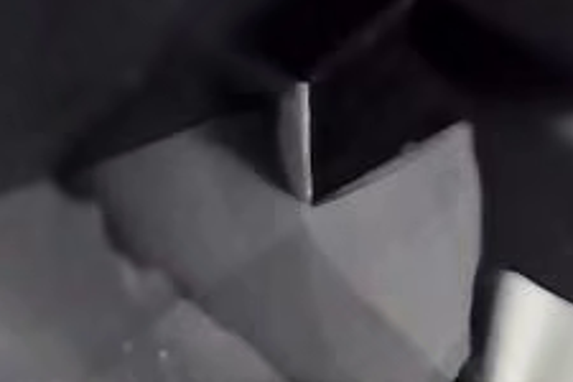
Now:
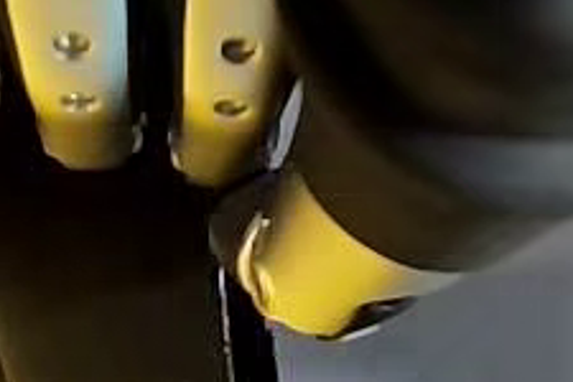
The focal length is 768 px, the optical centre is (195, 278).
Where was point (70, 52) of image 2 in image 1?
moved
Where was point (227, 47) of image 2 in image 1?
moved
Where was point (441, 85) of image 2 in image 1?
on the gripper
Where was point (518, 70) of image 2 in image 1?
on the gripper
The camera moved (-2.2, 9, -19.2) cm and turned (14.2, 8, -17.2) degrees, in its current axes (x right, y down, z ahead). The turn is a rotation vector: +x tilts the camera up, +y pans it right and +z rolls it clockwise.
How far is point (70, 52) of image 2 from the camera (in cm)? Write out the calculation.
In image 1: it moved, so can't triangulate
Estimated depth: about 11.3 cm
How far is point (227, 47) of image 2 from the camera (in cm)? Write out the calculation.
In image 1: it moved, so can't triangulate
Estimated depth: about 10.9 cm
